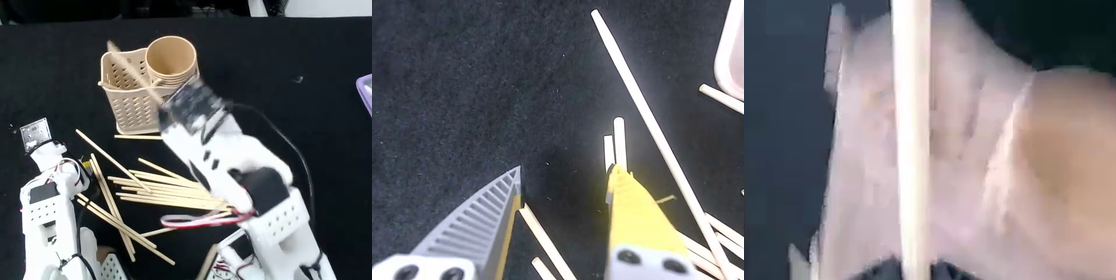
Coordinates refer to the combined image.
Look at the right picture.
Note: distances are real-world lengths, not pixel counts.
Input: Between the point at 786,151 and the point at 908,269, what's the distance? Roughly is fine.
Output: 275 mm.
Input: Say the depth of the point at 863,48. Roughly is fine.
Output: 464 mm.
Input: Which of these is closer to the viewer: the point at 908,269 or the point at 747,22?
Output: The point at 908,269.
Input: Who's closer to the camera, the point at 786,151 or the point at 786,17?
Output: The point at 786,151.
